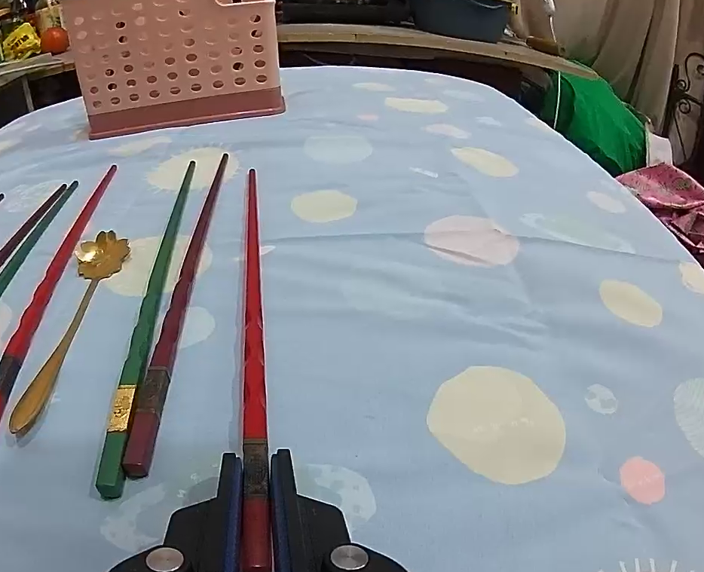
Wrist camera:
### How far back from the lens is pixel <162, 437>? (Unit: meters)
I'd estimate 0.129 m.

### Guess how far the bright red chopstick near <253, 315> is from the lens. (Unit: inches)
About 6.9 in.

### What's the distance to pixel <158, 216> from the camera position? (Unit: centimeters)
Close to 24.1 cm.

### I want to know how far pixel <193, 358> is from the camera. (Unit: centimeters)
It's about 15.7 cm away.

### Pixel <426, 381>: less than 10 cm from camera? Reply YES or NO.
NO

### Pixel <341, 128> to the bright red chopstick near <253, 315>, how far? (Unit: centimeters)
Estimated: 22.7 cm.

